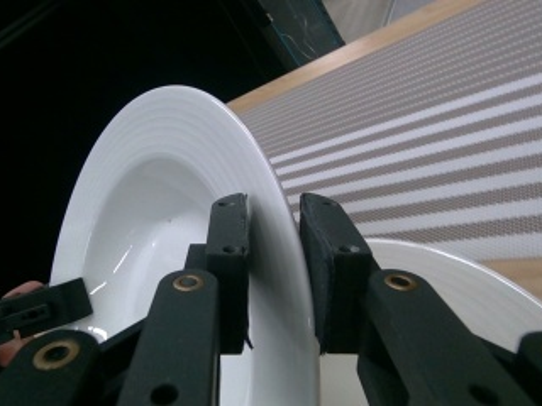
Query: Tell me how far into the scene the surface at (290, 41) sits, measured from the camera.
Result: 1.66 meters.
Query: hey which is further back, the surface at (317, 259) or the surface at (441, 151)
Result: The surface at (441, 151).
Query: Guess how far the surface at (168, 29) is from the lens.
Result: 1.37 meters.
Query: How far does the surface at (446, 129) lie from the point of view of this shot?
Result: 0.28 meters.
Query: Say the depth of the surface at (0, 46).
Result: 1.04 meters.
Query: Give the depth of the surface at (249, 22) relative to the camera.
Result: 1.46 meters.
